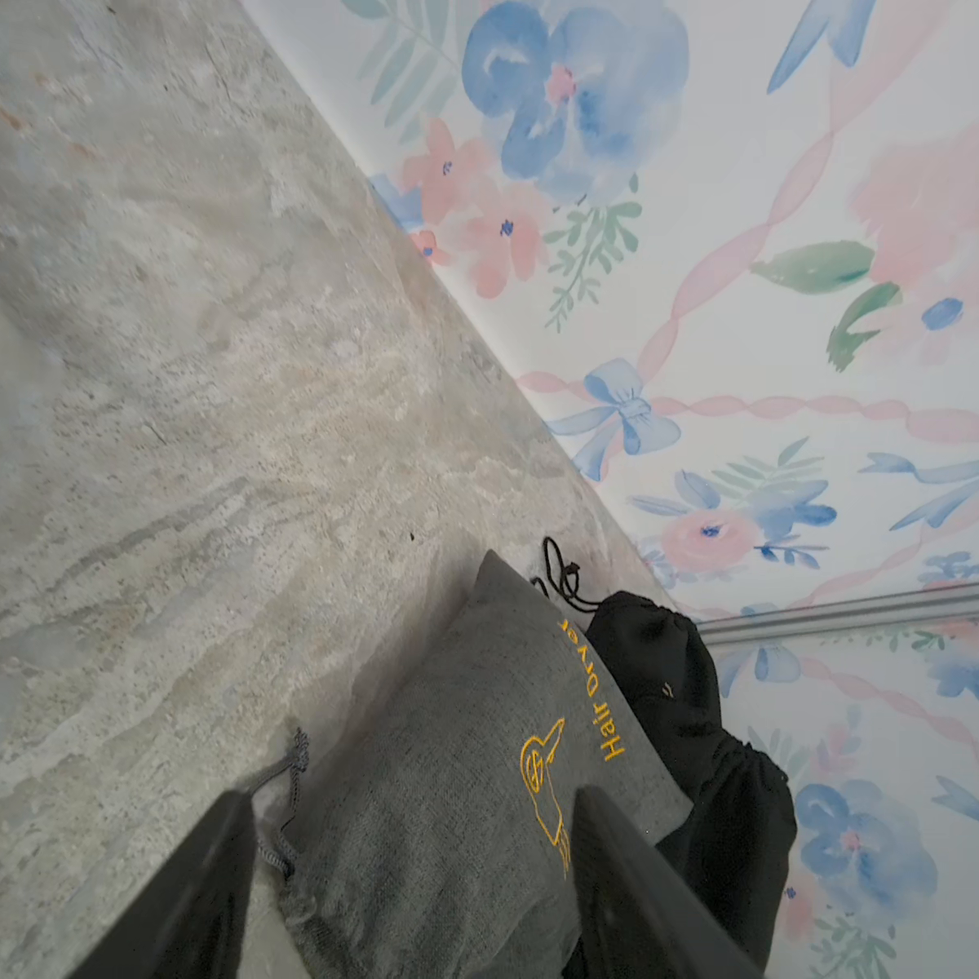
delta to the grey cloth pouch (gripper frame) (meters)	right by 0.01, then down by 0.14, then forward by 0.07
